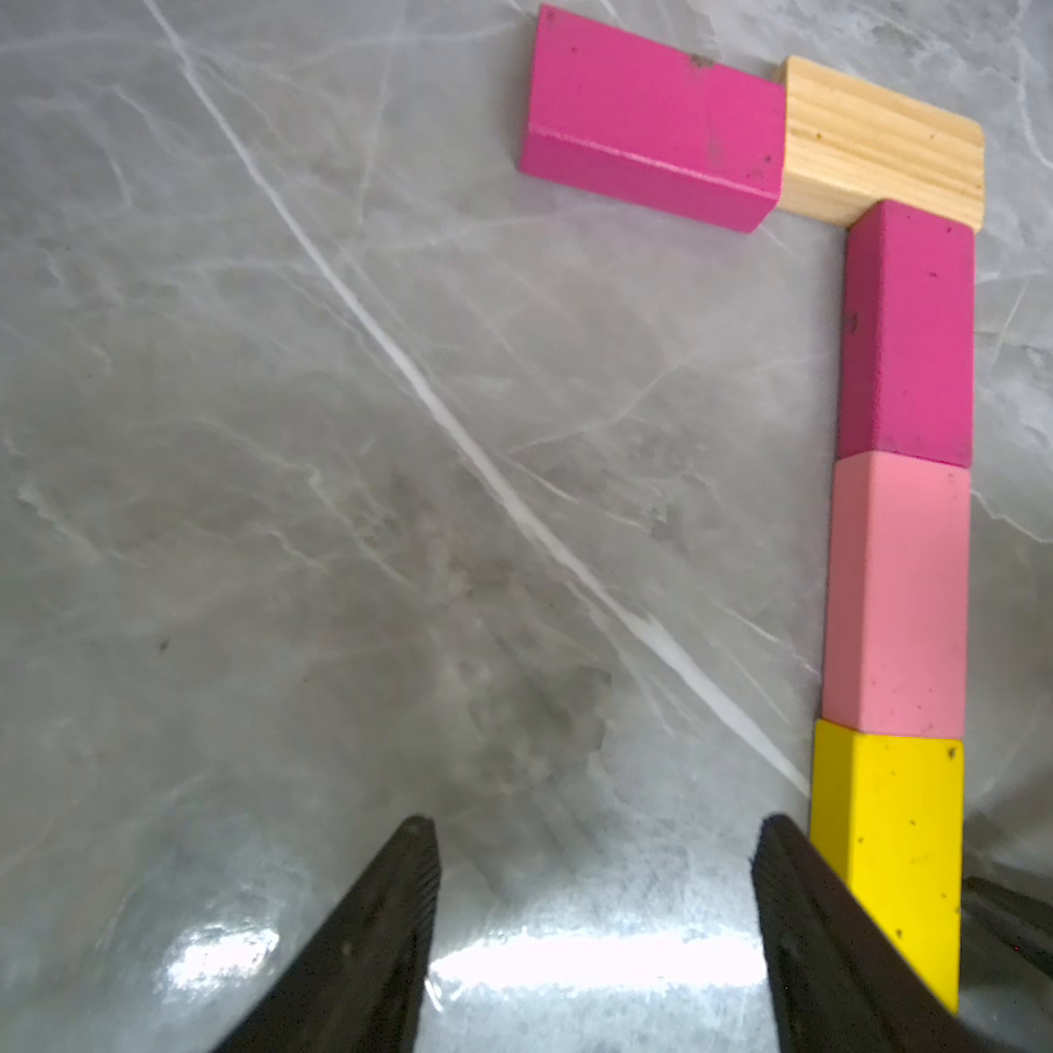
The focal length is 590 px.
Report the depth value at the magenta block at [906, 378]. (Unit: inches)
5.6
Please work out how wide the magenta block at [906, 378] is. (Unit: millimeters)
32
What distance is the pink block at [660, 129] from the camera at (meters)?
0.131
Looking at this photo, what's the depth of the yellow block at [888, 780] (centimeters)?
13.1
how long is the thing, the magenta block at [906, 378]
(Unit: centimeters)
5.9
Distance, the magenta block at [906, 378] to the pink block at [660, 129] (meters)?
0.079
